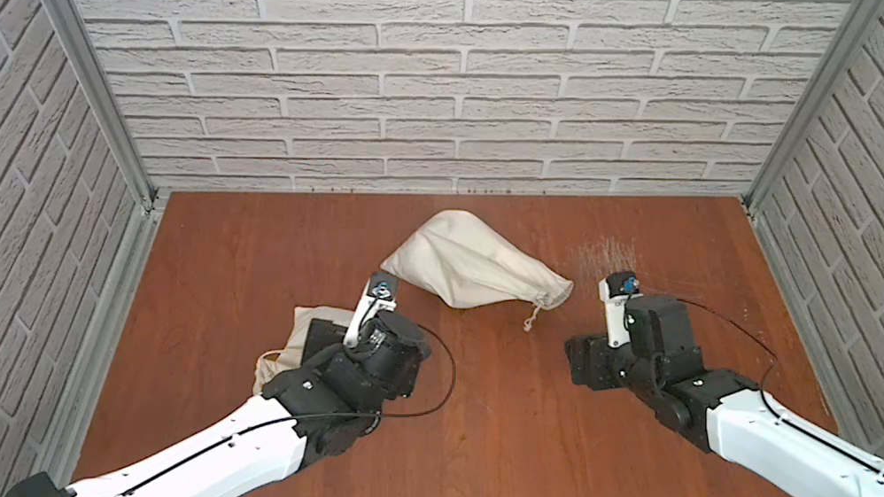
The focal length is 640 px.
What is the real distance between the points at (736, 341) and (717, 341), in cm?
2.8
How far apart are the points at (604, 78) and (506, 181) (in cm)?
26.9
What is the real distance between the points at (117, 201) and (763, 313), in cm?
115.6
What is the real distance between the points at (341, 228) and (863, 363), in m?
0.87
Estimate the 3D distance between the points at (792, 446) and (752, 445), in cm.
4.2
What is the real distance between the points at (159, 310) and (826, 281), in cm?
110.5
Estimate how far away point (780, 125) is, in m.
1.14
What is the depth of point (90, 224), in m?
1.08
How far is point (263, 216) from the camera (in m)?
1.20
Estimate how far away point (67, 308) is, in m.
1.01
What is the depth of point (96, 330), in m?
1.09
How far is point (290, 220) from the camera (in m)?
1.19
